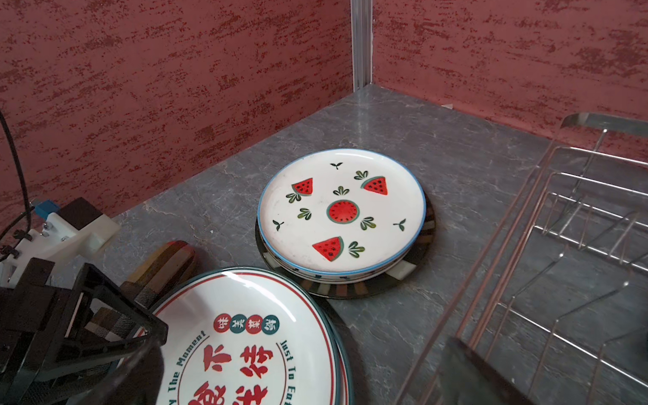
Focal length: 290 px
Compute the norm of the vector from the point at 464,281 to the point at 451,319. Give it in centimeters. Round it. Return JSON.
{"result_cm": 4}

Distance of the point at 155,242 from the lens, in centimeters? Round it. Return JSON.
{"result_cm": 41}

Give me the direct distance from the point at 368,371 to the point at 344,74. Give it in centimeters. Round it. Return JSON.
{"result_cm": 64}

